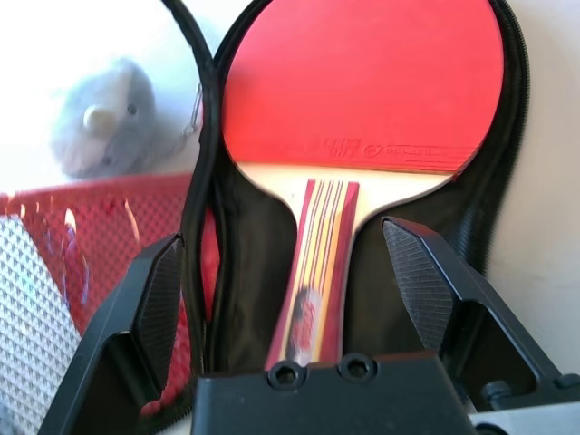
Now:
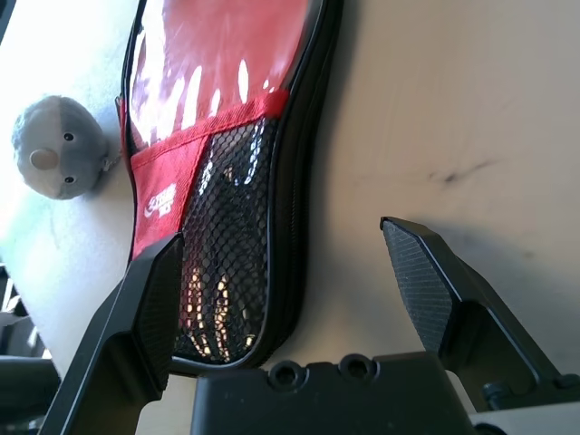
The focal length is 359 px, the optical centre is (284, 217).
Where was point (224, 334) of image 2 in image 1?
hidden
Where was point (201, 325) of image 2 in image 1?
hidden
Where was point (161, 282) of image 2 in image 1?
on the gripper
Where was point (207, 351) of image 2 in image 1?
hidden
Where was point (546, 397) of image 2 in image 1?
on the gripper
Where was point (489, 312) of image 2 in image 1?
on the gripper
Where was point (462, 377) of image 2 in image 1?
on the gripper
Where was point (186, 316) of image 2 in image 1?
hidden
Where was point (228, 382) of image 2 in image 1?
on the gripper
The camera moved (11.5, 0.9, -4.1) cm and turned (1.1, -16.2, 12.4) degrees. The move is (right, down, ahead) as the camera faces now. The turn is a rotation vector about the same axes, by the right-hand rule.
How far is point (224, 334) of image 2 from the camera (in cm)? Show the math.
In image 1: hidden, so can't triangulate
Depth by eye ≈ 15.7 cm
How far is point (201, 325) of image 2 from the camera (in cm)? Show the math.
In image 1: hidden, so can't triangulate
Depth by eye ≈ 16.4 cm
